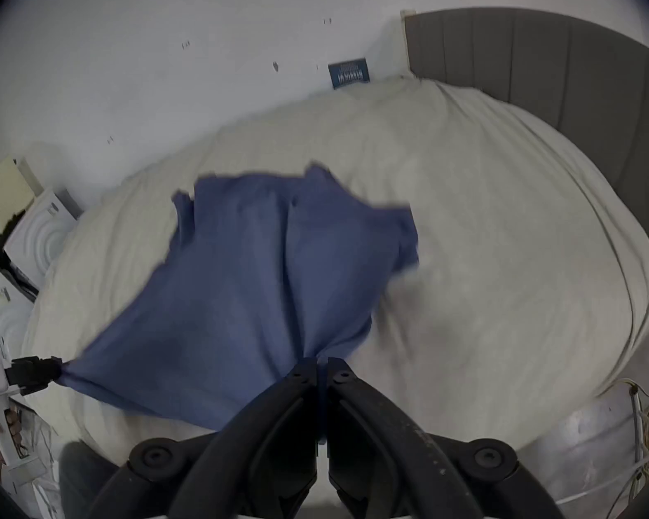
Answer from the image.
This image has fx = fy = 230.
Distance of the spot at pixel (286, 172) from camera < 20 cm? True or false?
false
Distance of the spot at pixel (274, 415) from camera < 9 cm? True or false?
true
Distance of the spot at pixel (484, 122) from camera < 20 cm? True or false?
false
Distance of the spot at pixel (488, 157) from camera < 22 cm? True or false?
false
